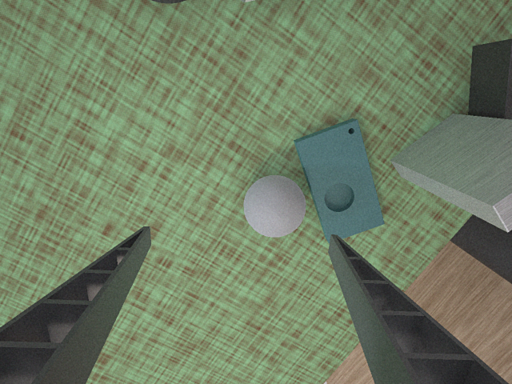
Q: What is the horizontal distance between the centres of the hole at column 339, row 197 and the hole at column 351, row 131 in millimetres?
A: 75mm.
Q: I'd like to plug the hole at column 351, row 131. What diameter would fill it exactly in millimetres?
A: 7mm.
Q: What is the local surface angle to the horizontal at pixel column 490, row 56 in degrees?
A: 90°.
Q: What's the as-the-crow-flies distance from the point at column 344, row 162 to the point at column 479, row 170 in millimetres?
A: 126mm.
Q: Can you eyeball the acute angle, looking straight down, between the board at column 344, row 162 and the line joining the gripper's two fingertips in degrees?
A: 67°.
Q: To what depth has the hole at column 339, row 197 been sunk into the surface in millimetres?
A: 9mm.
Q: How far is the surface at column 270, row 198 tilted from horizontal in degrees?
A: 36°.
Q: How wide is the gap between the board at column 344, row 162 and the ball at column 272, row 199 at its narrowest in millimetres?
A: 14mm.
